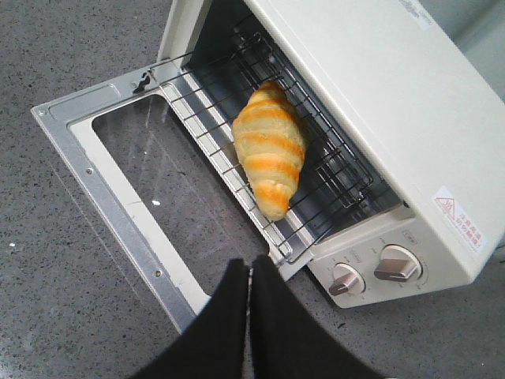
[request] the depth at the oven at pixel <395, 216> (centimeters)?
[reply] 32.8 cm or so.
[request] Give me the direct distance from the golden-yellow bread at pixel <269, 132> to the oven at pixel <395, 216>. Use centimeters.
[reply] Approximately 14.2 cm.
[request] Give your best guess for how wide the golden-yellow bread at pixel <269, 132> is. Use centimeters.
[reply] Something like 7.2 cm.
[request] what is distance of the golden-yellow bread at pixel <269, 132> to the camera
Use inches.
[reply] Maybe 15.1 in.
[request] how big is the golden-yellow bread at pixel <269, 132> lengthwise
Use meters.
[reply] It's about 0.118 m long.
